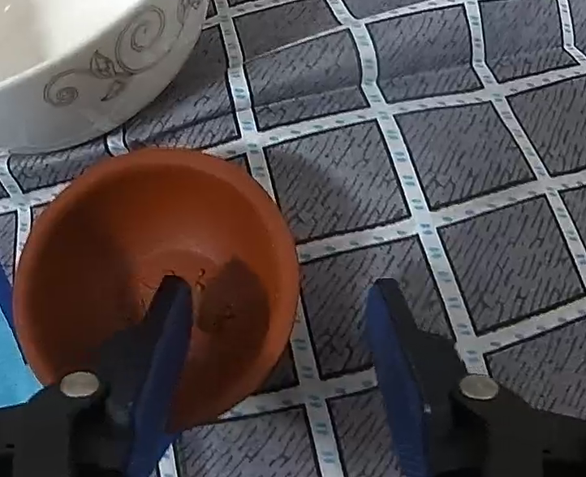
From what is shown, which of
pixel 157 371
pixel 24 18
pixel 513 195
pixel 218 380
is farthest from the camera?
pixel 24 18

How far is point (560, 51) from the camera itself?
0.162 metres

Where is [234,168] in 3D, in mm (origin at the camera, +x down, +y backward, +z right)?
(-17, -123, -15)

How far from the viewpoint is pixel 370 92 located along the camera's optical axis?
6.28 inches

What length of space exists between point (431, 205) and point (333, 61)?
0.181 ft

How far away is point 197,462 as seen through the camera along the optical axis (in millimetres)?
121

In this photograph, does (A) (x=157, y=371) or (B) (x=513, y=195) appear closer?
(A) (x=157, y=371)

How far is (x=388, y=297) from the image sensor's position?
0.351 ft

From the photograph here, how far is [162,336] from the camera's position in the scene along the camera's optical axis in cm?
9.5

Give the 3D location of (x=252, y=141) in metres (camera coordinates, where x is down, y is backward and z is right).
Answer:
(-0.030, -0.155, -0.013)

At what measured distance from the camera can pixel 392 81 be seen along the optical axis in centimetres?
16.1

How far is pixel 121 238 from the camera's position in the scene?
131mm

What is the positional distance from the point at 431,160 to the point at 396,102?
0.078ft

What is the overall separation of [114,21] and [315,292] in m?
0.087

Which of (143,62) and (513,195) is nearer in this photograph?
(143,62)

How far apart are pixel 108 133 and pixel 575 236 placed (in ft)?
0.489

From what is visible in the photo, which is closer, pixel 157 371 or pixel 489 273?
pixel 157 371

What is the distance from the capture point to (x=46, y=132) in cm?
12.6

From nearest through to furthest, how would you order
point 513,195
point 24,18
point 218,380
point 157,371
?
point 157,371, point 218,380, point 513,195, point 24,18

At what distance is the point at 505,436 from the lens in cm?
6.9

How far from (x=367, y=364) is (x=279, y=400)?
24 mm

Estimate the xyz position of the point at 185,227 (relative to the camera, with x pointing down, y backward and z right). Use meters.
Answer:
(-0.003, -0.134, -0.029)

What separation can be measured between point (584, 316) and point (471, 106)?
0.078m
